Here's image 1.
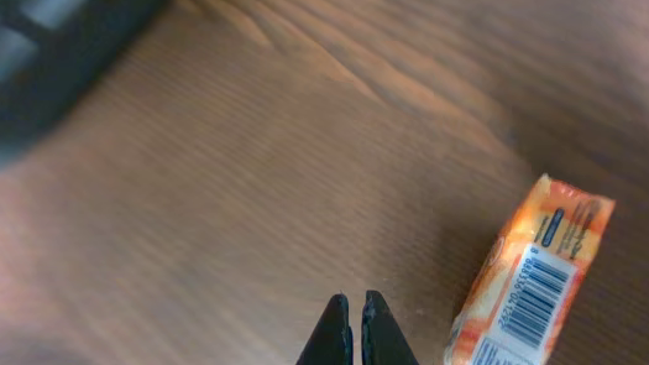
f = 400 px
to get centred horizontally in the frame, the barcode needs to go left.
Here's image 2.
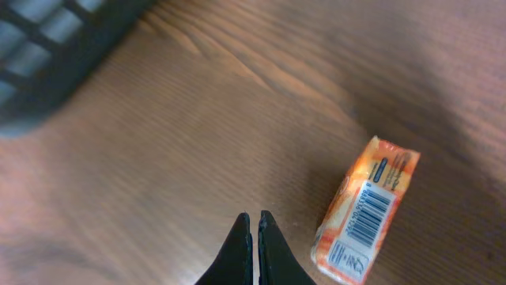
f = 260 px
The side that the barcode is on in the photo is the right.
